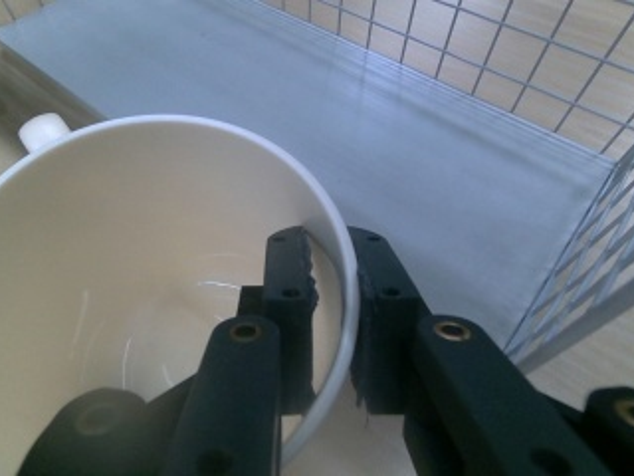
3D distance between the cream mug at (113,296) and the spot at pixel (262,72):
180mm.
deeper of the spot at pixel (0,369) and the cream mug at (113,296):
The cream mug at (113,296).
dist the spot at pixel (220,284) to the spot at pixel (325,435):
74mm.
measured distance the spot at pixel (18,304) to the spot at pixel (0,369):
22mm.
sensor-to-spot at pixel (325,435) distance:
173mm.
